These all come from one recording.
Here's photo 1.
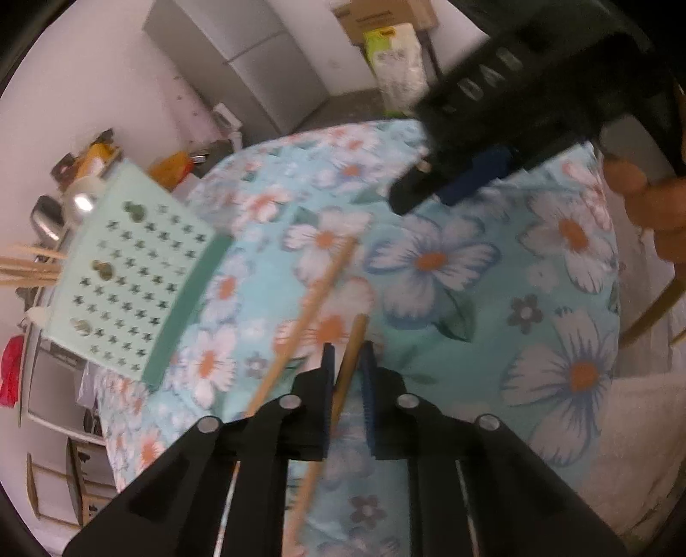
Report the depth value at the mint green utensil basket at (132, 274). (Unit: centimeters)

Roughly 17.7 centimetres from the viewpoint.

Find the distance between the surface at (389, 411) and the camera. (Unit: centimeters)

I'd estimate 7.6 centimetres.

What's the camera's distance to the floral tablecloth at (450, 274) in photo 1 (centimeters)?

Looks like 12.6 centimetres.

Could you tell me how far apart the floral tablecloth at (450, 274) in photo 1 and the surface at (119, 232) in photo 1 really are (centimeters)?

Best guess: 24.8 centimetres.

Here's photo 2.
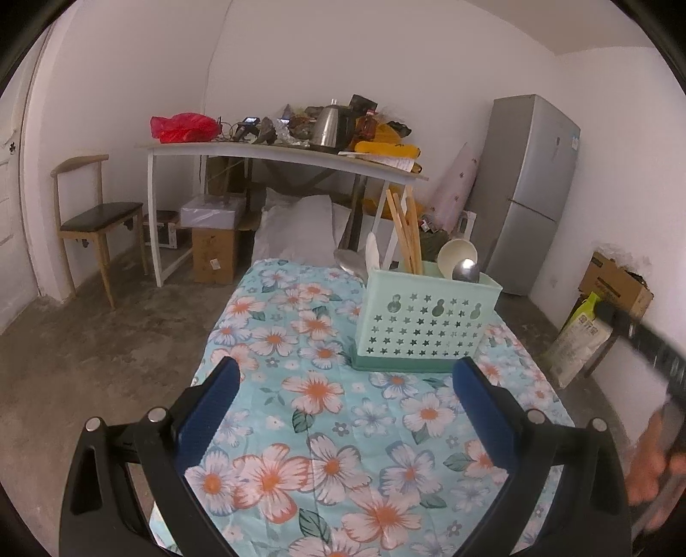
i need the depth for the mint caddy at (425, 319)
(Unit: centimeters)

The mint caddy at (425, 319) sits about 31.7 centimetres away.

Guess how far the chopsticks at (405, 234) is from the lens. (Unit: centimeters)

It's about 27.9 centimetres away.

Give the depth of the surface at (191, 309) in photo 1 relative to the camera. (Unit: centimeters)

It's roughly 21.1 centimetres from the lens.

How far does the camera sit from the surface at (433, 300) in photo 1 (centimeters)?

It's about 12.3 centimetres away.

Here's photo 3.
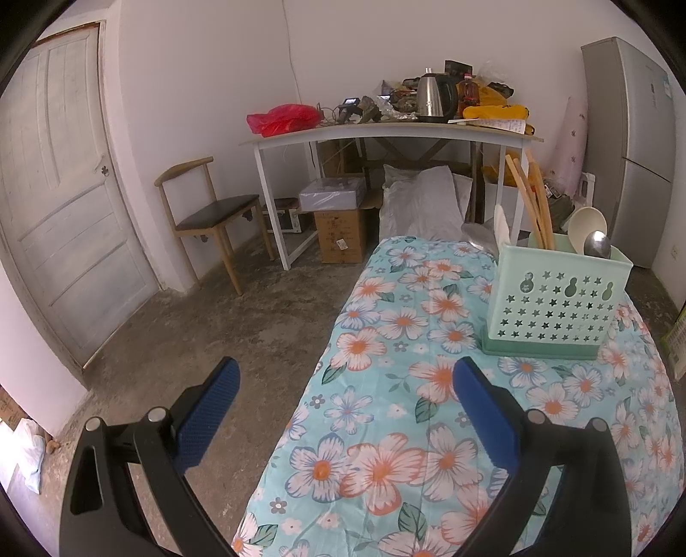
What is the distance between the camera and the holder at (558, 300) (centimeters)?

It's about 21.8 centimetres away.

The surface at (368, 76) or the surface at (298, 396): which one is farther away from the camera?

The surface at (368, 76) is more distant.

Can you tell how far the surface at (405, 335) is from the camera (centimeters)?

The camera is 31.8 centimetres from the surface at (405, 335).

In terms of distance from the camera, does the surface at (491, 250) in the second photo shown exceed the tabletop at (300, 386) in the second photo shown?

Yes.

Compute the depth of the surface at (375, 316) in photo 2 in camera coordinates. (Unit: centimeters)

About 31.1 centimetres.

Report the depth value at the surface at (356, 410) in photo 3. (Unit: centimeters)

It's about 24.3 centimetres away.

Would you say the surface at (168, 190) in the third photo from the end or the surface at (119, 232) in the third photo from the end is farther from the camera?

I'd go with the surface at (168, 190) in the third photo from the end.

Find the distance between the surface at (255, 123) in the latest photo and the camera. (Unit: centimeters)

Estimated at 90.8 centimetres.

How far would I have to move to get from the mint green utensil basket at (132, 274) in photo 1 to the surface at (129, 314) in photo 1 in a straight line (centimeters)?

The distance is about 3.8 centimetres.

